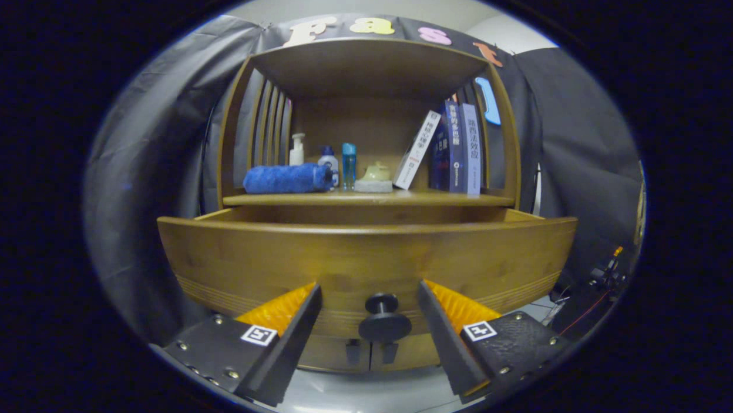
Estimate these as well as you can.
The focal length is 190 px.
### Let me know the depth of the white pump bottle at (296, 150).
51.5 cm

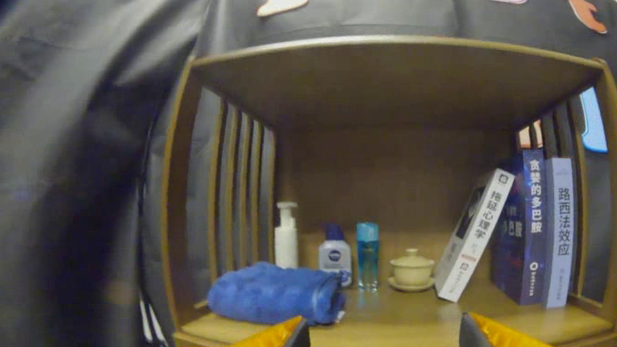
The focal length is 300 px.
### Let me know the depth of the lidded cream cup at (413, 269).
45.4 cm

